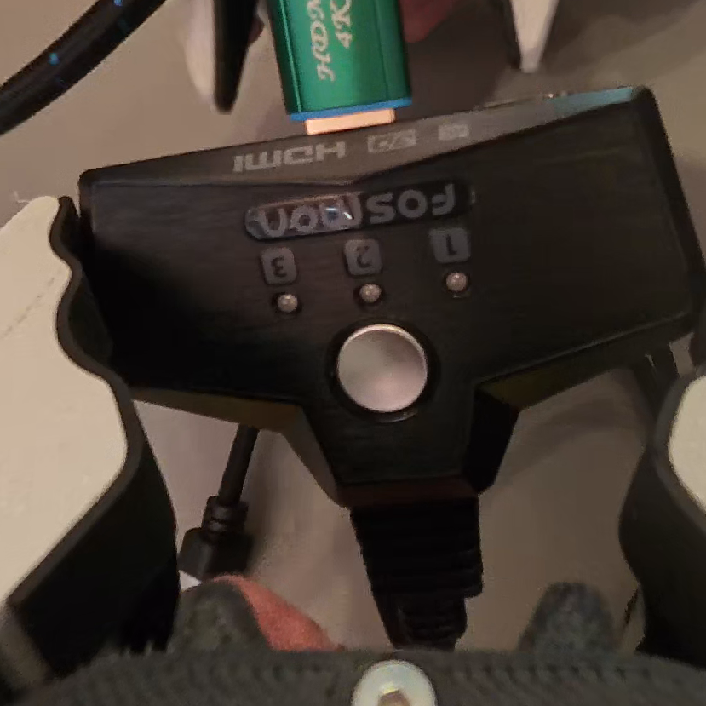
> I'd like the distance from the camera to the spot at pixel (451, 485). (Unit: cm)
11.2 cm.
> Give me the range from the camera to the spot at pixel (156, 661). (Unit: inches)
2.3 in.
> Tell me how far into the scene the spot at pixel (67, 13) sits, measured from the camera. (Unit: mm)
263 mm.
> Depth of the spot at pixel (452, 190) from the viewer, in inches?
3.9 in.
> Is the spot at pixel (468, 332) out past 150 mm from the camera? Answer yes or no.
No.
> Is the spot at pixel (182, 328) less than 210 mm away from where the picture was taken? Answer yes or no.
Yes.
